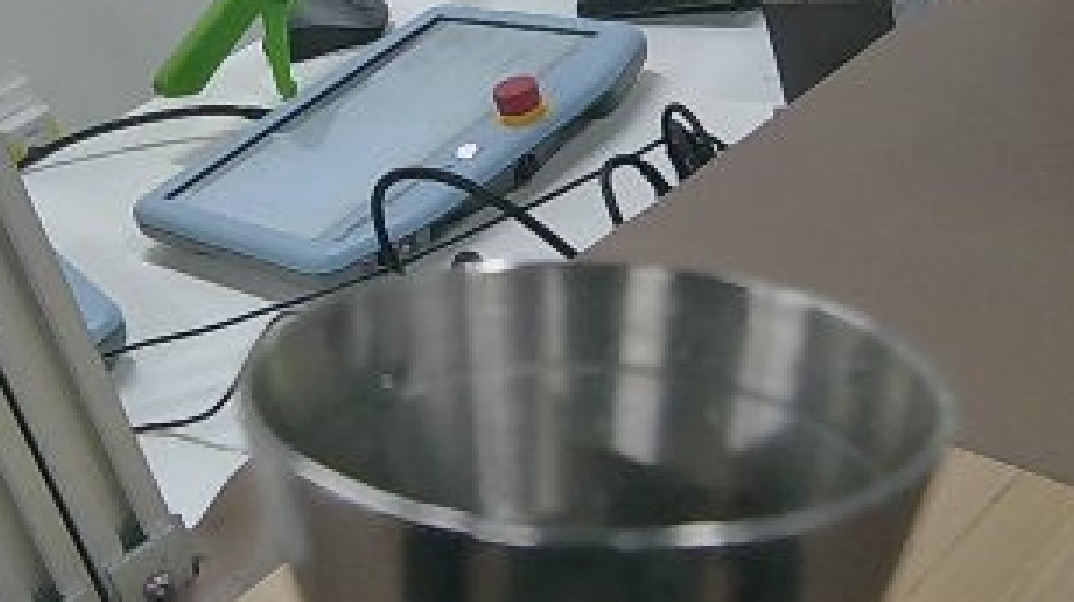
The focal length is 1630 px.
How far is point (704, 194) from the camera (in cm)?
68.2
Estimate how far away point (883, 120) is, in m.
0.695
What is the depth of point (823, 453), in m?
0.114
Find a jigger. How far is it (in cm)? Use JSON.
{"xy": [599, 505], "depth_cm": 12.1}
